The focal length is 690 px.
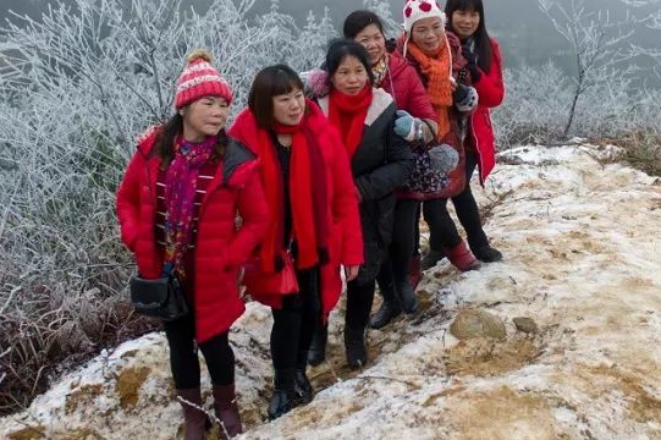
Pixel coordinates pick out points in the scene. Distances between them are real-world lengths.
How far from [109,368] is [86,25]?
6790 millimetres

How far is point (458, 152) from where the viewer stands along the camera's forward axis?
12.4 feet

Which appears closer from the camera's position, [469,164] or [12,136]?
[469,164]

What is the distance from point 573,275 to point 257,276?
2038mm

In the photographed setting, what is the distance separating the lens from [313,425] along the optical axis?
283 centimetres

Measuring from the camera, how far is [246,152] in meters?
2.64

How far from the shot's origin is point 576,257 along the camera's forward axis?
13.9 feet

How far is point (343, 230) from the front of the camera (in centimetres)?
299

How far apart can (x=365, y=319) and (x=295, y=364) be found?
0.50m

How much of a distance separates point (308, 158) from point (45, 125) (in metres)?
7.41

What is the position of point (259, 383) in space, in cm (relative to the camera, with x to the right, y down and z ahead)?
(-35, 82, 348)

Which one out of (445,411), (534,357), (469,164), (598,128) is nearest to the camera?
(445,411)

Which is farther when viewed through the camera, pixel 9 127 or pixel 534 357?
pixel 9 127

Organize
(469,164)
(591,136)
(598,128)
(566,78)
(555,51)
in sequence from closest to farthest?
(469,164), (591,136), (598,128), (566,78), (555,51)

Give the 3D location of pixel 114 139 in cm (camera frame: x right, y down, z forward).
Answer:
(-245, -92, 790)

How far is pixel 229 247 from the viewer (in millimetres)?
2657

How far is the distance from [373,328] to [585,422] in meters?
1.53

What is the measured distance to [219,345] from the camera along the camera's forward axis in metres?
2.86

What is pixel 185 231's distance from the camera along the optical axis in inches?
103

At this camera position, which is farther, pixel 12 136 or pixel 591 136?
pixel 591 136

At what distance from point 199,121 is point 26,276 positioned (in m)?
2.53

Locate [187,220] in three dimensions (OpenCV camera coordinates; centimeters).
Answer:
(-53, 0, 261)

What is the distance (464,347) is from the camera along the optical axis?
3.35 m
